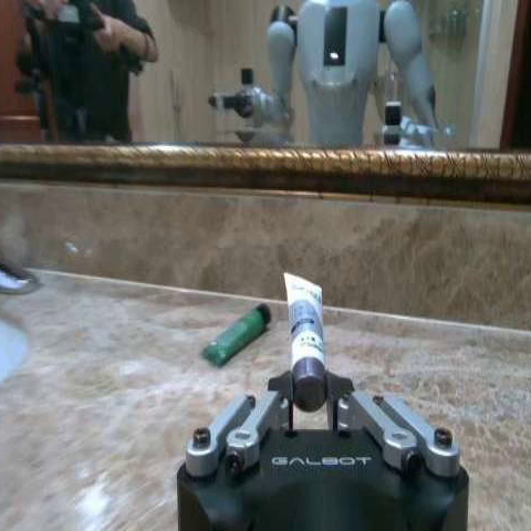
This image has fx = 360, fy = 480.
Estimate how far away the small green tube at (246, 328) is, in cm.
45.2
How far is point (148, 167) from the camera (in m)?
0.569
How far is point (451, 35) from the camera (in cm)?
228.6
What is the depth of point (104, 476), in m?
0.303
